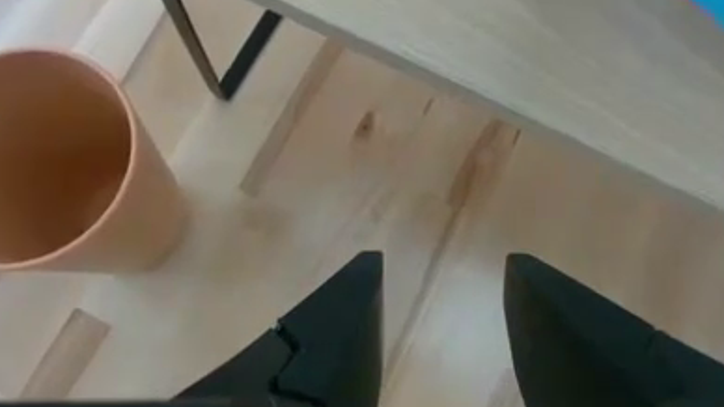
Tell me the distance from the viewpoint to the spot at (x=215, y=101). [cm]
36.5

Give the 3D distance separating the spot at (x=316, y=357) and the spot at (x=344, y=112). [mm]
305

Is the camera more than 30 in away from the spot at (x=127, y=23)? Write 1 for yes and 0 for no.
0

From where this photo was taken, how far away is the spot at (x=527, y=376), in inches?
3.7

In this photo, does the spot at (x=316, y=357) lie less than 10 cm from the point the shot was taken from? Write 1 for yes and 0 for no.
1

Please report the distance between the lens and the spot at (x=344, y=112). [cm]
36.5

